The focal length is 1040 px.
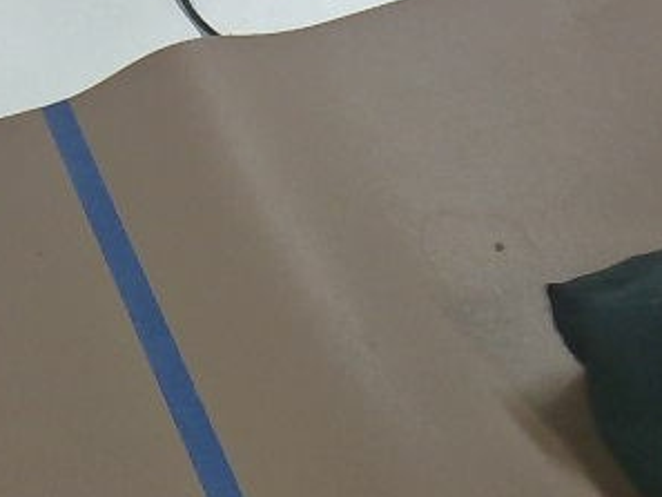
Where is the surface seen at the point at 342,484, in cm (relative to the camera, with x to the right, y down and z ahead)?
(0.3, 7.1, 30.7)

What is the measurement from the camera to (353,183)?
1.208ft

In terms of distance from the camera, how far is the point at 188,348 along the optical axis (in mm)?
328

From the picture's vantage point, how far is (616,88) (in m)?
0.403

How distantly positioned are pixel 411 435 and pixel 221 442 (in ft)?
0.192

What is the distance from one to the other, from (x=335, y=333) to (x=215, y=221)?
0.192 ft

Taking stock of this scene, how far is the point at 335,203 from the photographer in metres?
0.363

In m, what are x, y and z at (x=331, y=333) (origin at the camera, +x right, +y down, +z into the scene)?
(0.000, 0.028, 0.335)

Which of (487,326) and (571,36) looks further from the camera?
(571,36)

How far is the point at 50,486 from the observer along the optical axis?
299 mm

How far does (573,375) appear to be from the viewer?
1.097ft

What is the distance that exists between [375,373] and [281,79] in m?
0.124

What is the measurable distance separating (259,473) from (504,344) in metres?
0.092

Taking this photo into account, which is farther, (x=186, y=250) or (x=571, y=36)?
(x=571, y=36)

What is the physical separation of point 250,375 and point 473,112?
136 mm

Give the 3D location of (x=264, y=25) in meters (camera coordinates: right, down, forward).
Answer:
(-0.035, -0.116, 0.552)

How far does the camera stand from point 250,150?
0.372 m

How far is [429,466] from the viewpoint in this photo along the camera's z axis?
313 millimetres

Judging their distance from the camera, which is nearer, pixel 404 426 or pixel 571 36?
pixel 404 426

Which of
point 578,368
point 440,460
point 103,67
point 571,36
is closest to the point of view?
point 440,460

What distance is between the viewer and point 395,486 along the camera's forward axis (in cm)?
30.8

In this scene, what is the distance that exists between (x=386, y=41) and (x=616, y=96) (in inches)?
3.51

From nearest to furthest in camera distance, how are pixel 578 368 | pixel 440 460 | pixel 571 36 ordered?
1. pixel 440 460
2. pixel 578 368
3. pixel 571 36
